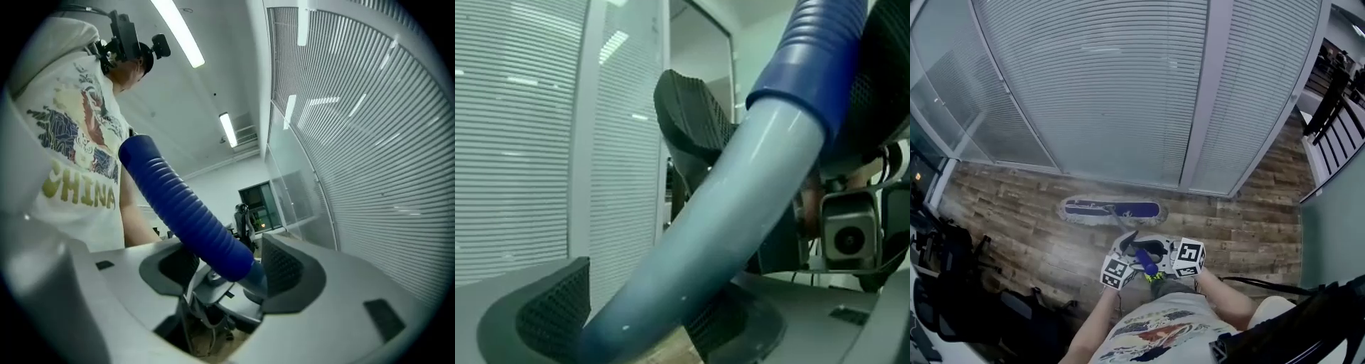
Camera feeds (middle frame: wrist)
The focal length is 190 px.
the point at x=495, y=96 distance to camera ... 406mm
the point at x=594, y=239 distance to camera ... 782mm
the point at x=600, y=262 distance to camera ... 816mm
